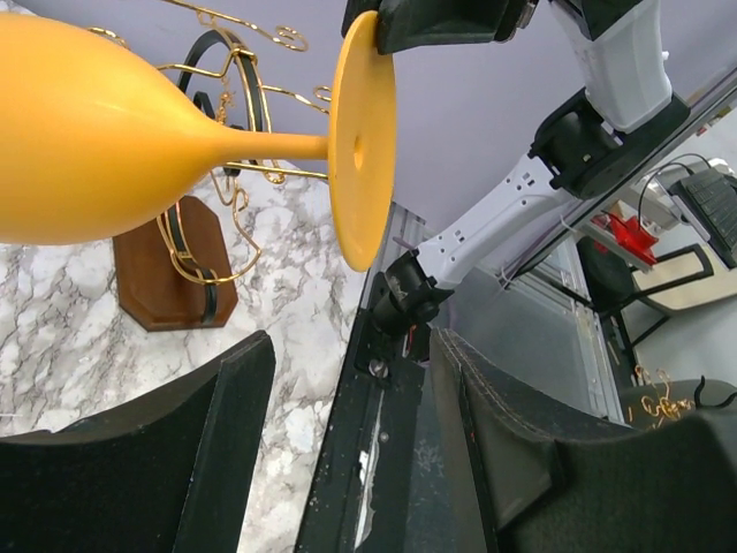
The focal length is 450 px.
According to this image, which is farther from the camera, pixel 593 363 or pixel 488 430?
pixel 593 363

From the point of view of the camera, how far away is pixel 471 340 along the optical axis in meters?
0.790

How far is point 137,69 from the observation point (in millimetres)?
133

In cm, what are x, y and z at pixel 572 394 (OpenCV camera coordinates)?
(37.7, 21.1, 84.6)

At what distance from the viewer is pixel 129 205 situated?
141mm

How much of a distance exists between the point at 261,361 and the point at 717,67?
80.1cm

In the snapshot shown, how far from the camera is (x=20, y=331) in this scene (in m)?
0.448

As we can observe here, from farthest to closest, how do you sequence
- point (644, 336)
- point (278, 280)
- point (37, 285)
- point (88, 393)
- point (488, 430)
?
point (644, 336) > point (278, 280) > point (37, 285) > point (88, 393) > point (488, 430)

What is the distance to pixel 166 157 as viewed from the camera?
5.29 inches

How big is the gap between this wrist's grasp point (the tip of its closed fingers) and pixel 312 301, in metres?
0.523

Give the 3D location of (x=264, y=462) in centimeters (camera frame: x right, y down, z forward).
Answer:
(-11.9, 19.8, 49.5)

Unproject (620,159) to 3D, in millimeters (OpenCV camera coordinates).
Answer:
(248, -123, 448)

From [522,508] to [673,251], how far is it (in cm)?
210.6

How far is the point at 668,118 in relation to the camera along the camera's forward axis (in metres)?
0.419

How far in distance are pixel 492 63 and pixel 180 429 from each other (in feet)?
2.452

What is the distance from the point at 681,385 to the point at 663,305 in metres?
1.482

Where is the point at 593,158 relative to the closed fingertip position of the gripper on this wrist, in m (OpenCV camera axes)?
(0.234, -0.146, 0.310)

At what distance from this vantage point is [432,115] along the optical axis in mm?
766

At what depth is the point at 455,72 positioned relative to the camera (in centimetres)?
71.0

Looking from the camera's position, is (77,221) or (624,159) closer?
(77,221)

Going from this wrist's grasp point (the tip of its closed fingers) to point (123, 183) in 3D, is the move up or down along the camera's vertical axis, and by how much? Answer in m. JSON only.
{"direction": "up", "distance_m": 0.048}

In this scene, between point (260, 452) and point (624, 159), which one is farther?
point (260, 452)

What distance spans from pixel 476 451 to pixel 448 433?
0.030 meters

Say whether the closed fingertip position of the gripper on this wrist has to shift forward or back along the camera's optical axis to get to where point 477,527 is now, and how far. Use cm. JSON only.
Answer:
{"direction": "back", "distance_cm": 6.2}

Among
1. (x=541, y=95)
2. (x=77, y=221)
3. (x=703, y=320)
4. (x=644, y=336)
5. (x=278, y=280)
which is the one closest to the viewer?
(x=77, y=221)

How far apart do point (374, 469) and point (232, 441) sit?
0.494m

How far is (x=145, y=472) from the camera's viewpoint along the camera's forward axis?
0.208ft
